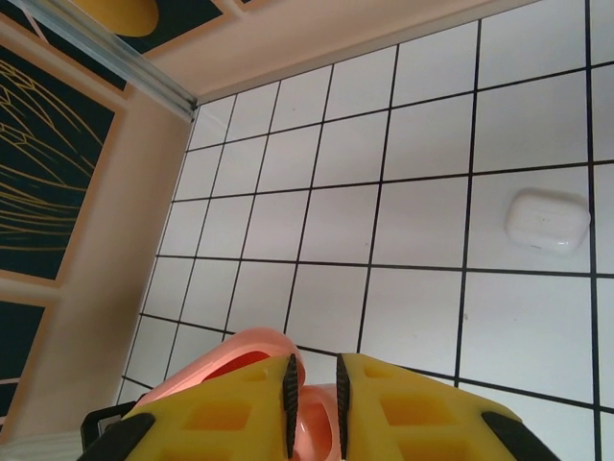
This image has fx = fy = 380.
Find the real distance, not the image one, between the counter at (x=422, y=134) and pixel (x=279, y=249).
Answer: 225 mm.
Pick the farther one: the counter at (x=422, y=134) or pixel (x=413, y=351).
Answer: The counter at (x=422, y=134).
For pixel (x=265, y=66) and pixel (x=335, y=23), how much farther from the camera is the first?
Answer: 116 mm.
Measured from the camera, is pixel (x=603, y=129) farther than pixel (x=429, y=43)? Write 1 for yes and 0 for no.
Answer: 0
